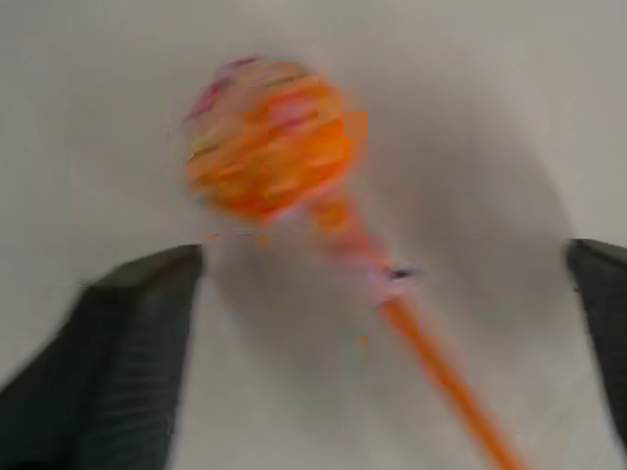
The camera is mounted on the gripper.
[request] Let me know the depth of the spot at pixel (x=224, y=5).
[A] 6.3 cm
[B] 11.2 cm
[C] 19.9 cm
[reply] B
[request] Depth of the spot at pixel (x=446, y=172) from the viewer?
[A] 41.4 cm
[B] 21.2 cm
[C] 10.8 cm
[D] 80.9 cm
[reply] C
[request] Depth of the spot at pixel (x=213, y=84) from the viewer?
[A] 10.3 cm
[B] 22.6 cm
[reply] A
[request] does the spot at pixel (x=484, y=138) exceed 6 cm in distance from the camera
[A] No
[B] Yes
[reply] B
[request] Give the depth of the spot at pixel (x=391, y=445) relative to the camera.
[A] 10.6 cm
[B] 5.9 cm
[reply] A
[request] Depth estimate for the spot at pixel (x=315, y=216), please.
[A] 10.9 cm
[B] 7.3 cm
[reply] A
[request] How long would a straight line from the spot at pixel (x=391, y=445) to the spot at pixel (x=224, y=5) be?
[A] 5.7 cm
[B] 12.6 cm
[C] 8.4 cm
[D] 18.7 cm
[reply] C
